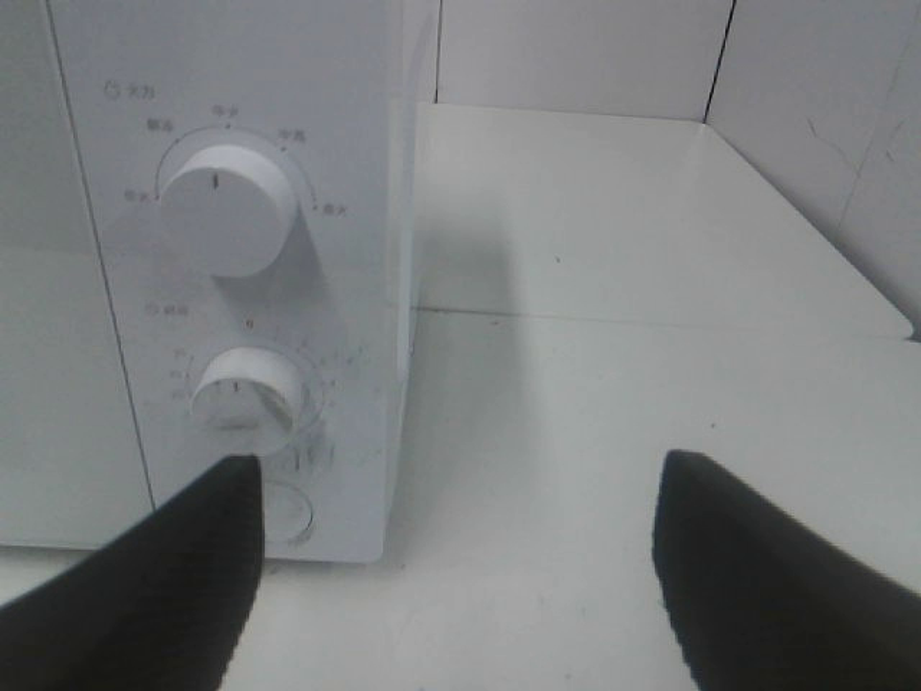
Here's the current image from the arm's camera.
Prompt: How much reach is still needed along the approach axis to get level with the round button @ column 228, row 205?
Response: around 0.107 metres

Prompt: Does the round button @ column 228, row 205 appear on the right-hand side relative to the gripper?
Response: no

